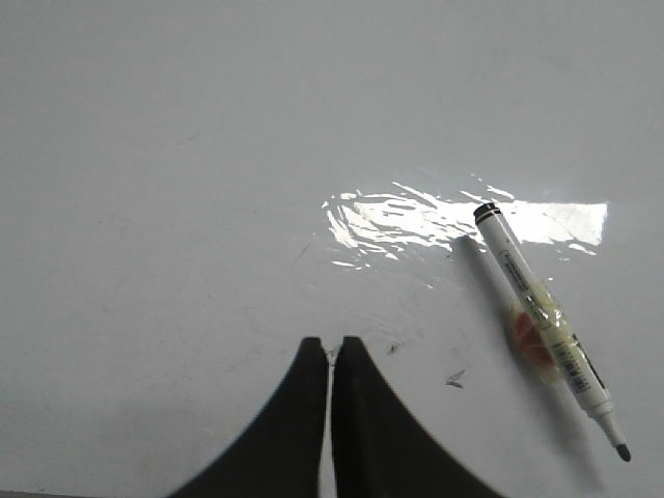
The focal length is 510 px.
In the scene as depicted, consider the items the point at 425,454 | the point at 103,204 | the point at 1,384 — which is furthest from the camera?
the point at 103,204

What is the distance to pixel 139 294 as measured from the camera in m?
0.262

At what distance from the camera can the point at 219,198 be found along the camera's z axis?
29.1 centimetres

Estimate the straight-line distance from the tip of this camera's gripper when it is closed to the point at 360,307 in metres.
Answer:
0.153

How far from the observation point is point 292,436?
0.244 ft

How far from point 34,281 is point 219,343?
0.099 meters

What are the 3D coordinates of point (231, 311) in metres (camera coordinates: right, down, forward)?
(-0.051, 0.043, 0.262)

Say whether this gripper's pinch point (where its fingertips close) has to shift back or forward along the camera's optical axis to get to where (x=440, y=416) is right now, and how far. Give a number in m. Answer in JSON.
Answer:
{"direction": "forward", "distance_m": 0.129}

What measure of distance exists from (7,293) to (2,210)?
0.160 feet

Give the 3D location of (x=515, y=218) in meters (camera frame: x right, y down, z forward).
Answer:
(0.107, -0.006, 0.301)

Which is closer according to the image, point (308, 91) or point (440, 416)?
point (440, 416)

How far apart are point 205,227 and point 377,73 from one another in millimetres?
158

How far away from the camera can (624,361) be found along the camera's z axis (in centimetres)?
26.4

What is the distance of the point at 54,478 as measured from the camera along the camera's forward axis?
0.728 feet

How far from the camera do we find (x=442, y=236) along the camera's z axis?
0.292 m

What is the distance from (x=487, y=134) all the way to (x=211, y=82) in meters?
0.180

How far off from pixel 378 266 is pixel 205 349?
0.099m

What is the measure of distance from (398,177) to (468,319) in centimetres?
9.2

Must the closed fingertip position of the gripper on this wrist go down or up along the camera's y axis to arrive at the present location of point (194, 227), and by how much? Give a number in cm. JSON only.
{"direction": "up", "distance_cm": 3.3}

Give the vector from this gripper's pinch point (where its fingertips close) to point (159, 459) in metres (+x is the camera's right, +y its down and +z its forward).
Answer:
(-0.076, 0.069, 0.113)

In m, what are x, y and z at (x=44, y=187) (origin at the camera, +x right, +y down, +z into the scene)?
(-0.159, -0.023, 0.285)

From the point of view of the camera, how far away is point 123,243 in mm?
274

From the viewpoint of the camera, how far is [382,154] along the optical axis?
315 millimetres

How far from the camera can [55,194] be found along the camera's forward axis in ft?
0.931

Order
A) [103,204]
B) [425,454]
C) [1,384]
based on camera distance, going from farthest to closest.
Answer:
[103,204] → [1,384] → [425,454]

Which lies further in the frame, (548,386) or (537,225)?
(537,225)

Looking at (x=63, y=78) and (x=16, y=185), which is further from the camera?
(x=63, y=78)
